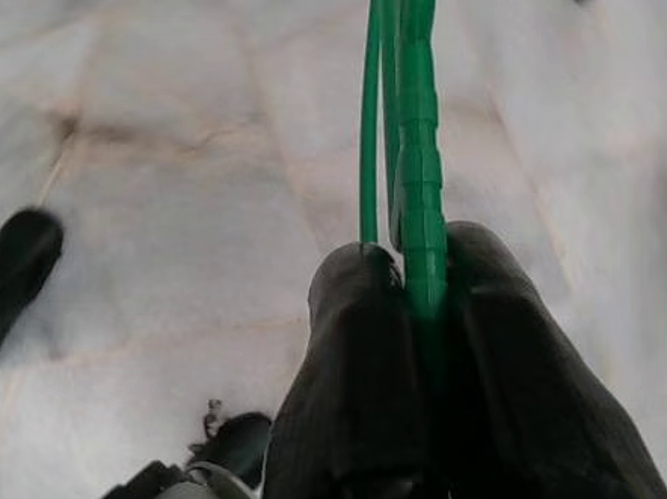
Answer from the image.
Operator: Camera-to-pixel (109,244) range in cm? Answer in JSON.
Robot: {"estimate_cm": 66.3}
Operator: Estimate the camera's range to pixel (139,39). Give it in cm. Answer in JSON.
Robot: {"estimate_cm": 69.6}
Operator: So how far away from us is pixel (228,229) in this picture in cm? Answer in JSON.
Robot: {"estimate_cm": 66.9}
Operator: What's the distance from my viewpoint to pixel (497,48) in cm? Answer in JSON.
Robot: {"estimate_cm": 70.9}
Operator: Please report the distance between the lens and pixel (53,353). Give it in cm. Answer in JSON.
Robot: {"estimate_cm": 64.5}
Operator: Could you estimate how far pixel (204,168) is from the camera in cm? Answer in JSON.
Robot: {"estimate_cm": 67.8}
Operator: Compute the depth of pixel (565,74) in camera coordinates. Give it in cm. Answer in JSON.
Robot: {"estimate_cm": 70.8}
